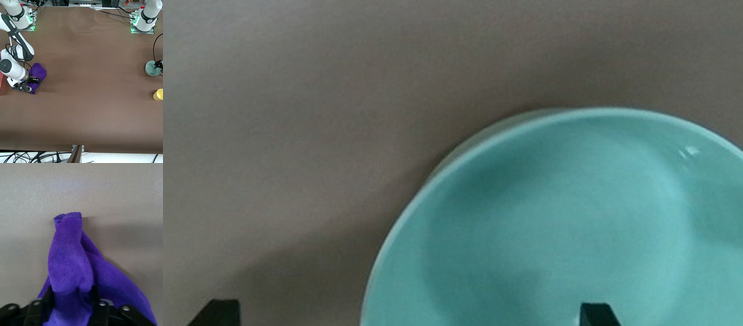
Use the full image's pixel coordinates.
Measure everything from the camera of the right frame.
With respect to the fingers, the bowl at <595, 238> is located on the right.
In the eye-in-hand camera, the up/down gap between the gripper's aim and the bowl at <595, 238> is 1 cm up.
